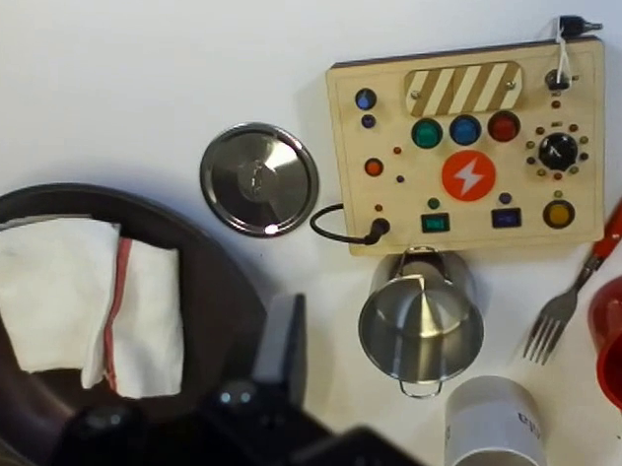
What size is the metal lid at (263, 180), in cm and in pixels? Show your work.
True size ≈ 9.9 cm
Edge pixels: (200, 180), (317, 180)
Size in the image = 317 - 200 = 117 px
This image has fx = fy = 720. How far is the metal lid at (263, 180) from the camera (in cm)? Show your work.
Depth = focal length * true size / size in the image = 720 * 9.9 / 117 = 60.9 cm
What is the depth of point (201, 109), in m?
0.582
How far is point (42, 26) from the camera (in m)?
0.576
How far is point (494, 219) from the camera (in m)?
0.538
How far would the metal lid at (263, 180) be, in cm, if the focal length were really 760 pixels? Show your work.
Depth = focal length * true size / size in the image = 760 * 9.9 / 117 = 64.3 cm
